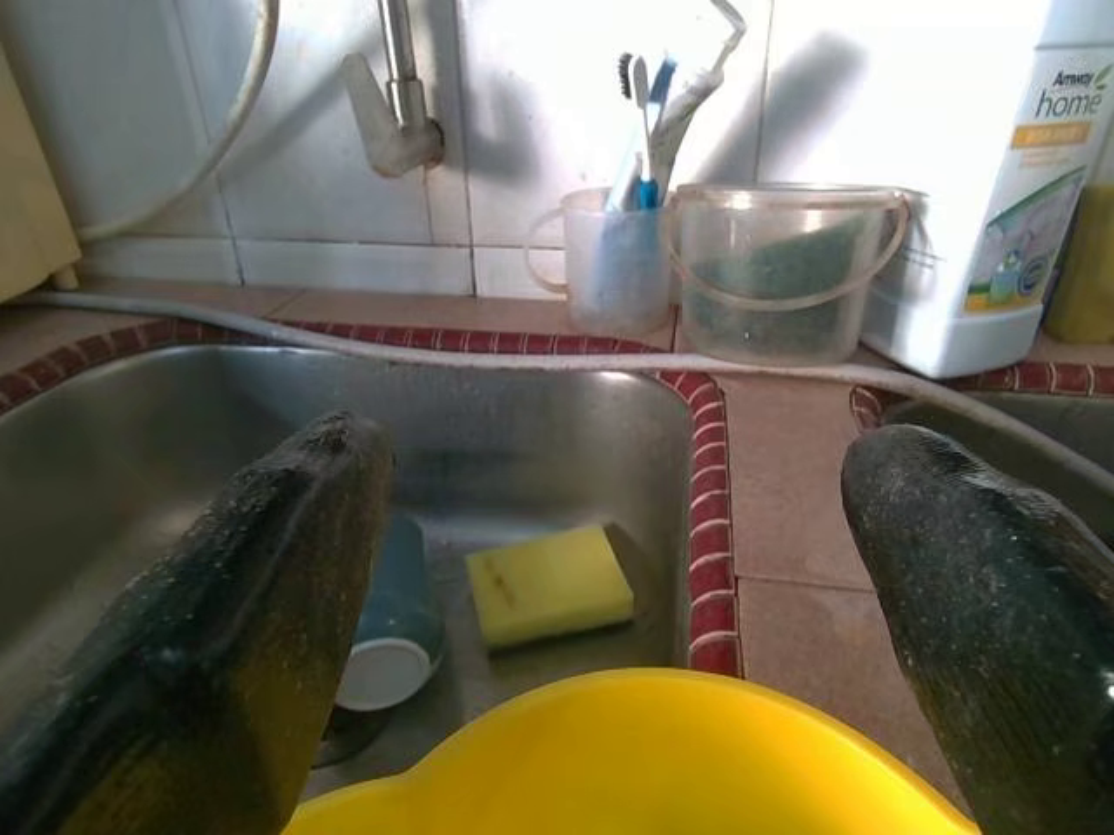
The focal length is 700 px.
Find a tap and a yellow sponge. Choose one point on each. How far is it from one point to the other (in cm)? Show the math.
Tap: pixel (404, 140), depth ≈ 40.9 cm
Yellow sponge: pixel (559, 583), depth ≈ 43.1 cm
Gap in the image plane ≈ 28.0 cm
Depth gap = 43.1 - 40.9 = 2.2 cm
Distance = √(gap in the image plane² + depth gap²) = √(28.0² + 2.2²) = 28.1 cm
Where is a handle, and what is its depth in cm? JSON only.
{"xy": [547, 286], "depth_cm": 49.3}
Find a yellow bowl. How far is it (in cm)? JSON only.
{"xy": [639, 752], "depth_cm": 14.0}
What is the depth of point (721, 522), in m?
0.283
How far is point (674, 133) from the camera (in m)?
0.378
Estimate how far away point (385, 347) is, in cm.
44.3
